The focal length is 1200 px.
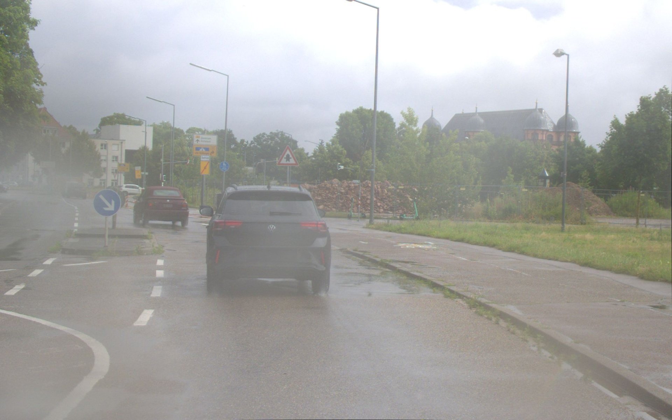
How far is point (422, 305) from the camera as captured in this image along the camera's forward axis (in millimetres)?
16267

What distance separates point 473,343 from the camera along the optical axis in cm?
1229

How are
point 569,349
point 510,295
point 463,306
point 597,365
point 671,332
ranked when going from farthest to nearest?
point 510,295 > point 463,306 > point 671,332 > point 569,349 > point 597,365

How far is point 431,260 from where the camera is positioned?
25.8 meters

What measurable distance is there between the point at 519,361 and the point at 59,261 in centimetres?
1426

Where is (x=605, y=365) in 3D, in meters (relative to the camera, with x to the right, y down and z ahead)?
(2.31, 1.35, 10.19)

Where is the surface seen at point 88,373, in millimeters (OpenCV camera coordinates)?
(-2063, 1398, 10073)

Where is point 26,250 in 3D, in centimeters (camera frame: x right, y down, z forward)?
(-656, 94, 2556)

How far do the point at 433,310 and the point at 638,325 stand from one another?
3.27 metres

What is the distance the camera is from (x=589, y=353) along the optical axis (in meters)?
11.0

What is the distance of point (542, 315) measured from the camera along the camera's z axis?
14.7m

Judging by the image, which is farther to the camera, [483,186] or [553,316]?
[483,186]

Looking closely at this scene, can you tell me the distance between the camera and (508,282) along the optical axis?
19726mm

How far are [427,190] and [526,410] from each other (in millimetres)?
60439

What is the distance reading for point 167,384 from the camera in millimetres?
9754

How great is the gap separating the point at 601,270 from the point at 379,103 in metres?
20.9

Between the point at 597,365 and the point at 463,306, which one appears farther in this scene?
the point at 463,306

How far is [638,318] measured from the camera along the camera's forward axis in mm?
14365

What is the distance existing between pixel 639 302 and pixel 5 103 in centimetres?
4205

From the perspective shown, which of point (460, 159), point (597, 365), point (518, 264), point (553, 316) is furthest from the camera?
point (460, 159)

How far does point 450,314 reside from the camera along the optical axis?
49.9 feet

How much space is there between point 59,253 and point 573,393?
18419mm
